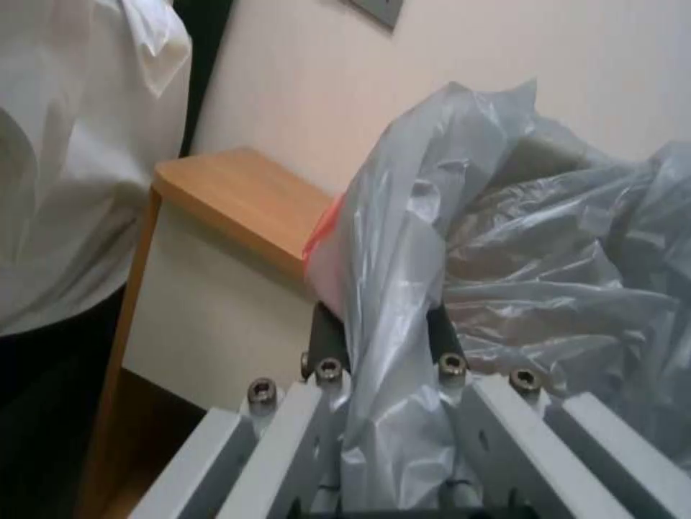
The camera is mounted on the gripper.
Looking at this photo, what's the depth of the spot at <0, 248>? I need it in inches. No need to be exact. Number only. 7
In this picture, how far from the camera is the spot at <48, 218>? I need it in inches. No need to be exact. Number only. 12
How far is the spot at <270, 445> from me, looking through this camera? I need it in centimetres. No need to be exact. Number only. 8
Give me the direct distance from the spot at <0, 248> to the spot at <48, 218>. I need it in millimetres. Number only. 127
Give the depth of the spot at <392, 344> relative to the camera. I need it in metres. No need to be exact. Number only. 0.10
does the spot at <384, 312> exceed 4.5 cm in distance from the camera Yes.
